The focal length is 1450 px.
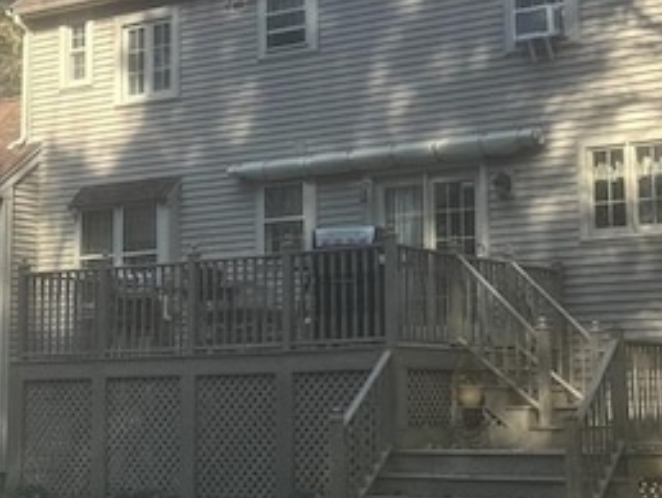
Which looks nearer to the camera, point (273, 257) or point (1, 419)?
point (273, 257)

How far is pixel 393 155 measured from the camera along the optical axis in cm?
1797

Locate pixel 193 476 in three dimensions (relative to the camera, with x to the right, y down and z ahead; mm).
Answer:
(-1480, 2448, 15851)

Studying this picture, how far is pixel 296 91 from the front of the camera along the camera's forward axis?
19.5 metres

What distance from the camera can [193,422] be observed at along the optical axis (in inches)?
631

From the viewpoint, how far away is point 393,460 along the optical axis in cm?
1393

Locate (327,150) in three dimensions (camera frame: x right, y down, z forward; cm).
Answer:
(-5, -129, 1894)

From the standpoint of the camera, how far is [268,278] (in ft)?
53.1

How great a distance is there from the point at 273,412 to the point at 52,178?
756 cm

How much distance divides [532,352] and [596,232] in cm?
215

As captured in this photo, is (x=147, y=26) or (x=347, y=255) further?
(x=147, y=26)

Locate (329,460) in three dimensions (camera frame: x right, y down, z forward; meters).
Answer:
(-0.01, 2.05, 14.22)

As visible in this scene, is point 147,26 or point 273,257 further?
point 147,26

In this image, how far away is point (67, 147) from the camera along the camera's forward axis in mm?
21573

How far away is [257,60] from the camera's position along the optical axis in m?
19.9

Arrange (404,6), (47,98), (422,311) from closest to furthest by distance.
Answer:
(422,311)
(404,6)
(47,98)

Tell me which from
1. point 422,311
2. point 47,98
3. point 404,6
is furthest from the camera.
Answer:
point 47,98

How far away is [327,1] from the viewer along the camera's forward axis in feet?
63.5

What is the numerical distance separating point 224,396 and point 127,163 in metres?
5.93

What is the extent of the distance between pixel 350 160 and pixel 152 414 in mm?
4161

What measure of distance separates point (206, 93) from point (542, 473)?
926 centimetres

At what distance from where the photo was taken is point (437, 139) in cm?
1807

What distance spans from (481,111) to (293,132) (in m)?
2.75
